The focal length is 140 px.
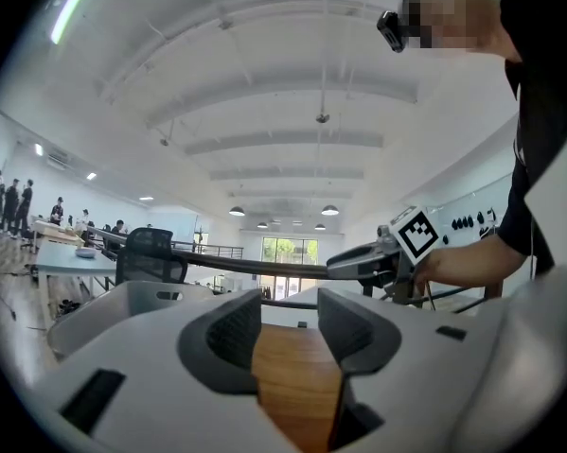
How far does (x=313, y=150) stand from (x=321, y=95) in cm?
168.9

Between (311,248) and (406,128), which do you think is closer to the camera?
(406,128)

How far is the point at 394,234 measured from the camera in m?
0.18

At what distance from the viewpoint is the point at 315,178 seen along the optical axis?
4.47 meters

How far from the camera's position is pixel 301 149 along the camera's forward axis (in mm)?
3440

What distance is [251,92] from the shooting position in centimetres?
178.3

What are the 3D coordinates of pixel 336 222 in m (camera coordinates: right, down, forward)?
(2.453, -0.166, 6.372)

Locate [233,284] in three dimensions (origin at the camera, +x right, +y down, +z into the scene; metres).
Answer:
(-2.858, 3.308, 7.665)

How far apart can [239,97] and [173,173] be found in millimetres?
3164

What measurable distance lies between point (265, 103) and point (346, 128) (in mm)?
1788

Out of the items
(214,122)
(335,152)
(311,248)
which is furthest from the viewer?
(311,248)

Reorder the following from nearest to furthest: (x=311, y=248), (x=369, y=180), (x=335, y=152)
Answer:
(x=335, y=152) < (x=369, y=180) < (x=311, y=248)

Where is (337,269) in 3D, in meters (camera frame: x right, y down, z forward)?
(0.093, 0.075, 0.235)

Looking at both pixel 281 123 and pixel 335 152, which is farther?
pixel 335 152

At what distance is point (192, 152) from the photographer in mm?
3481

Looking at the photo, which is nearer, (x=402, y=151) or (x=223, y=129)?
(x=402, y=151)

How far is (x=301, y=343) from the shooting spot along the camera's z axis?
1.534ft

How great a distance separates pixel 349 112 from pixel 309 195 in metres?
3.39

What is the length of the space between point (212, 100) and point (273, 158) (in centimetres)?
226.7

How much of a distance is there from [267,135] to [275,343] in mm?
3772

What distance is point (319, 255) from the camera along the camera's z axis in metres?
6.31

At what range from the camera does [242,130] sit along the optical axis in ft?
9.64

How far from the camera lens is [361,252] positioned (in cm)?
26.6
